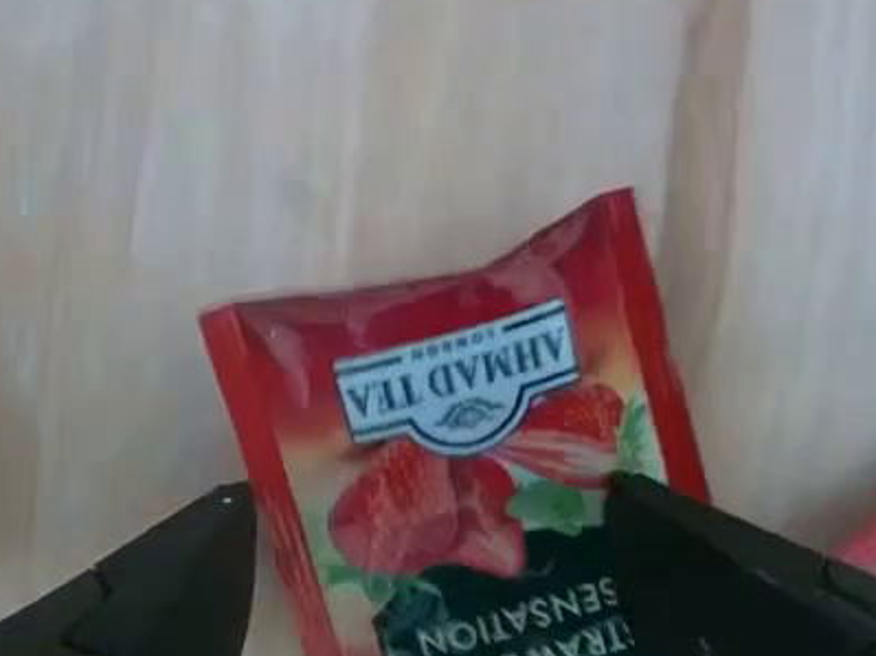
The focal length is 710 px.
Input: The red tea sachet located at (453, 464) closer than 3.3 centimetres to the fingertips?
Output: yes
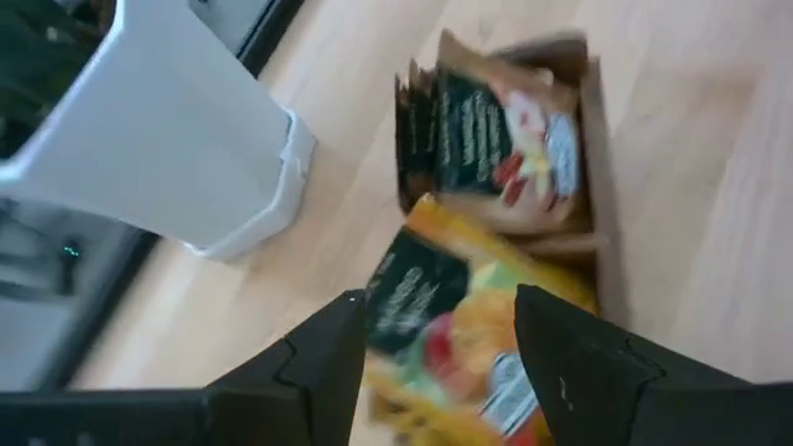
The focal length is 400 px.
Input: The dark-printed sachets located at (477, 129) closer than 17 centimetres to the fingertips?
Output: yes
